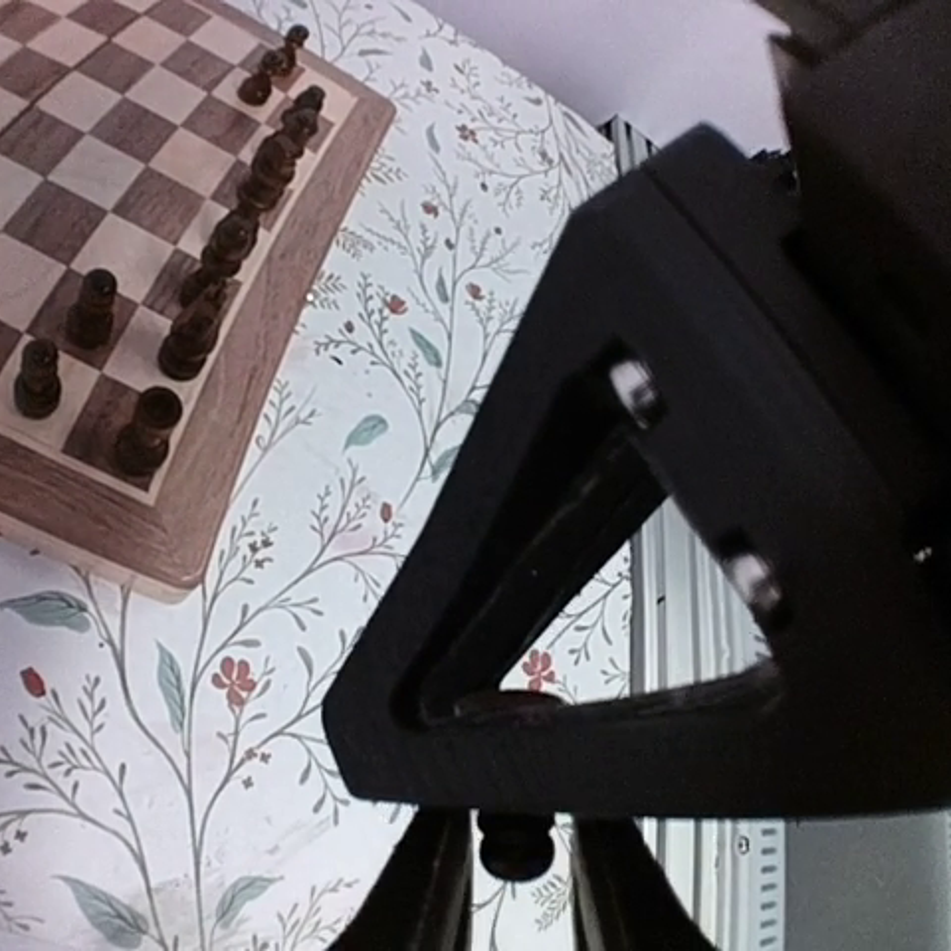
| fingertip move to the dark pawn at pixel column 36, row 391 | Left by 5 inches; up by 2 inches; forward by 3 inches |
| gripper centering move for the board at pixel column 76, row 137 | Left by 7 inches; up by 5 inches |
| remaining end effector advance to the board at pixel column 76, row 137 | 7 inches |
